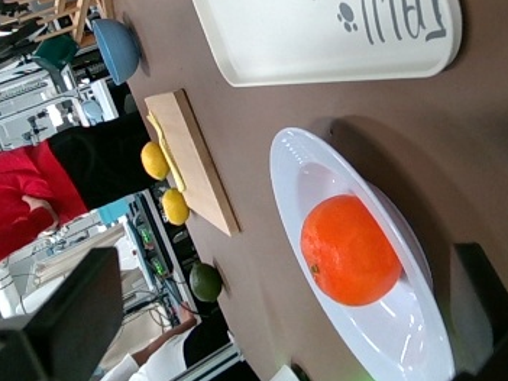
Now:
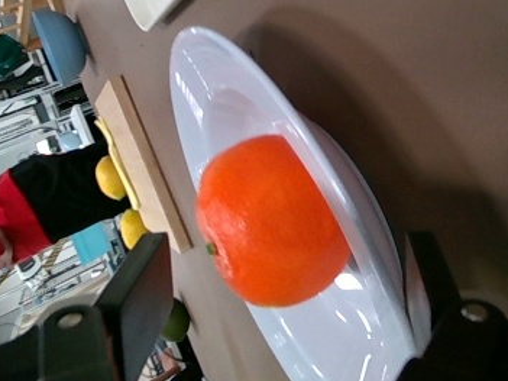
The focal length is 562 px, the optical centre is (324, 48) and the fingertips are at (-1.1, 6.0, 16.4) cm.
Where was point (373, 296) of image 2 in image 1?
[419, 301]
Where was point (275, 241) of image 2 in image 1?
[357, 268]
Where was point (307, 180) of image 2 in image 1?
[378, 231]
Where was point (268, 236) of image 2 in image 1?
[353, 265]
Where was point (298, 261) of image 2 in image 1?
[370, 280]
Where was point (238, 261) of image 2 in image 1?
[333, 279]
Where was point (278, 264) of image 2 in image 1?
[357, 281]
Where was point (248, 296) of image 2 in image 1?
[336, 296]
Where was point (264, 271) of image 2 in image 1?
[350, 284]
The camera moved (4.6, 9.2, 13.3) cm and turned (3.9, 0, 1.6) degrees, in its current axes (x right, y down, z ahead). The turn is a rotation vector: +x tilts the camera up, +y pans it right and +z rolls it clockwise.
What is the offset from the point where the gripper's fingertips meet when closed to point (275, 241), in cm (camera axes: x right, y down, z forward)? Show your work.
In image 1: (357, 268)
Lens distortion: small
Corrected for the turn = (357, 268) rotated by (-3.9, 0, -1.6) degrees = (365, 312)
Disparity in x = 365 - 275 = 90 px
Pixels from centre = 365 - 324 = 41 px
Depth = (focal length * move right - pixels from centre * move ahead) / disparity = (562 * 4.6 - 41 * 13.3) / 90 = (2585.2 - 545.3) / 90 = 2039.9 / 90 = 22.7 cm
Right of the camera = (x - centre x) * depth / focal length = (275 - 324) * 22.7 / 562 = -2.0 cm
Down from the camera = (y - centre y) * depth / focal length = (241 - 48) * 22.7 / 562 = 7.8 cm
From the fingertips = (right, down, depth) - fingertips = (-2.0, 7.8, 22.7) - (-1.1, 6.0, 16.4) = (-0.9, 1.8, 6.3) cm
Would closing now pinch that exact spot? no
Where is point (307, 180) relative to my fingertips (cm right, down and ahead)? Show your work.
In image 1: (378, 231)
Lens distortion: small
Corrected for the turn = (378, 231) rotated by (-3.9, 0, -1.6) degrees = (385, 273)
Disparity in y = 273 - 180 = 93 px
Pixels from centre = 273 - 48 = 225 px
Depth = (focal length * move down - pixels from centre * move ahead) / disparity = (562 * 9.2 - 225 * 13.3) / 93 = (5170.4 - 2992.5) / 93 = 2177.9 / 93 = 23.4 cm
Right of the camera = (x - centre x) * depth / focal length = (307 - 324) * 23.4 / 562 = -0.7 cm
Down from the camera = (y - centre y) * depth / focal length = (180 - 48) * 23.4 / 562 = 5.5 cm
From the fingertips = (right, down, depth) - fingertips = (-0.7, 5.5, 23.4) - (-1.1, 6.0, 16.4) = (0.4, -0.5, 7.0) cm
Would closing now pinch that exact spot? no
